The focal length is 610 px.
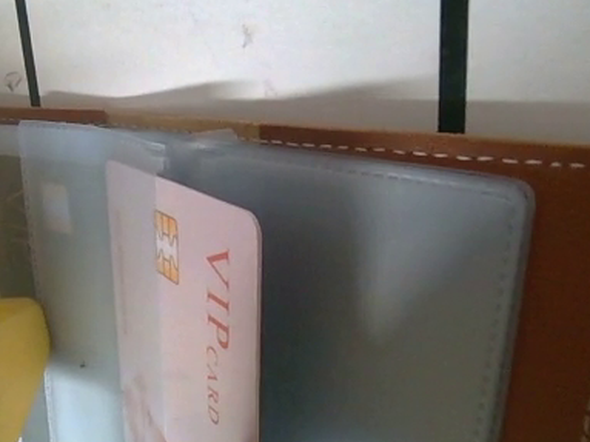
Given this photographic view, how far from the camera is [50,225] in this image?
0.132 metres

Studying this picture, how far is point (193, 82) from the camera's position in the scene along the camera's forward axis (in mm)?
115

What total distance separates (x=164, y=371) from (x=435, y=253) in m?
0.056

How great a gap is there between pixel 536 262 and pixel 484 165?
0.014 metres

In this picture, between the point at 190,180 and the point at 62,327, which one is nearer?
the point at 190,180

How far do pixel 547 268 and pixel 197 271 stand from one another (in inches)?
1.99

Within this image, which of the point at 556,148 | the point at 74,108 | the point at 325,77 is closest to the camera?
the point at 556,148

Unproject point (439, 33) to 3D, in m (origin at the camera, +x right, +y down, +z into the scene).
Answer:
(0.020, -0.026, 0.089)

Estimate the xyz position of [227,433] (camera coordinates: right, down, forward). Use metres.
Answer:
(-0.011, 0.034, 0.095)

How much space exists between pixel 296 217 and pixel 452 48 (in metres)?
0.033

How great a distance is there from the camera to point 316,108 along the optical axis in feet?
0.334

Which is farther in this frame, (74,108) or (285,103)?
(74,108)

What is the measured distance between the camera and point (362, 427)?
0.097 meters

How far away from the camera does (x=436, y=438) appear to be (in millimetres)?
91

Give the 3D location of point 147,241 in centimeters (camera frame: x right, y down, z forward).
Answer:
(-2.7, 0.4, 11.0)

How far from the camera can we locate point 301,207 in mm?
96

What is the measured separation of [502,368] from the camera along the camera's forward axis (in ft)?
0.276

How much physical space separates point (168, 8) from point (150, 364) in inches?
2.66

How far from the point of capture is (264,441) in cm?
11.0

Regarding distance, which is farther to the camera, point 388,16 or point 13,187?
point 13,187

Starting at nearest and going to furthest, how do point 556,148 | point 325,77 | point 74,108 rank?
point 556,148 → point 325,77 → point 74,108

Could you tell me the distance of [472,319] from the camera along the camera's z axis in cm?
8.5
